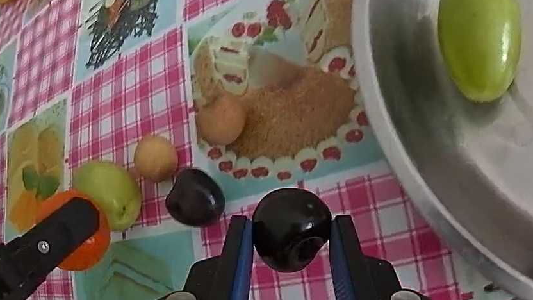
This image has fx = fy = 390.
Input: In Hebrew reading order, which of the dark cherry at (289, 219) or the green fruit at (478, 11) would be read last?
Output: the dark cherry
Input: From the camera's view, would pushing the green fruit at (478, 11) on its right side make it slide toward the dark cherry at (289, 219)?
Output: yes
